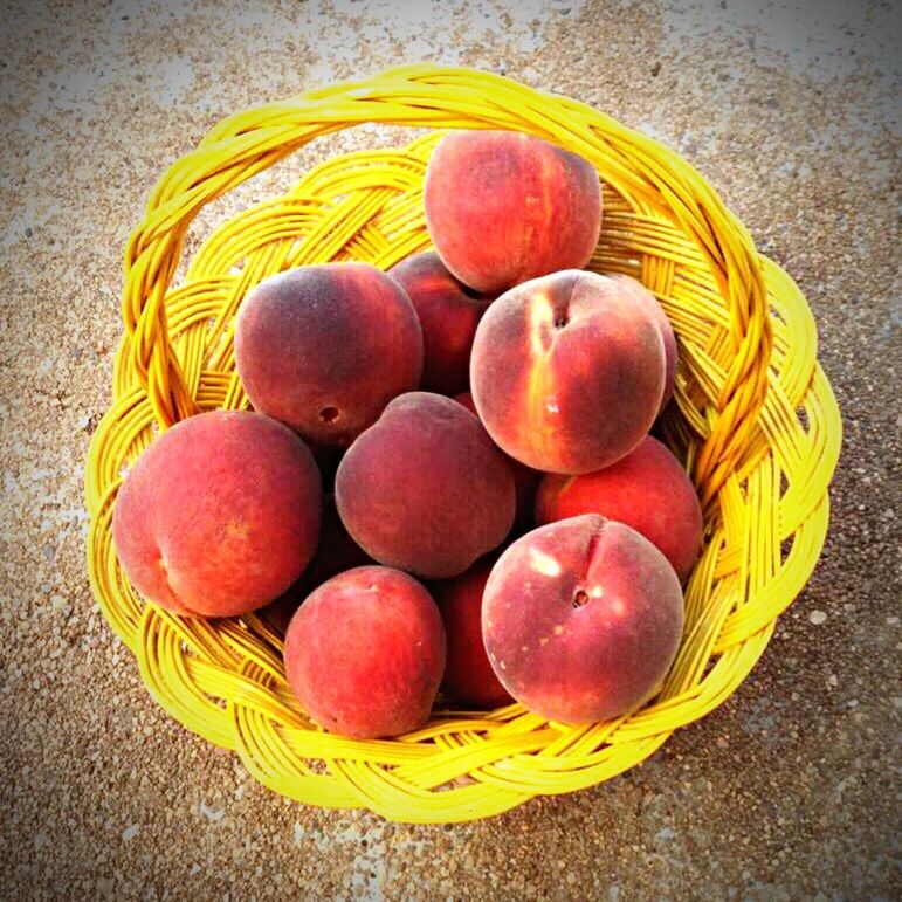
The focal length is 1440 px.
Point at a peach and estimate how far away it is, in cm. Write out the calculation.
Pixel: (218, 514)
Edge pixels: (138, 589), (300, 439)
Size in the image = √((300 − 138)² + (589 − 439)²) = 221 px
True size ≈ 7.6 cm
Depth = focal length × true size / size in the image = 1440 × 7.6 / 221 = 49.5 cm
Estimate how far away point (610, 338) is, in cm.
45.8
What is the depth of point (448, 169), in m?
0.535
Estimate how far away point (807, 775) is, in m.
0.551
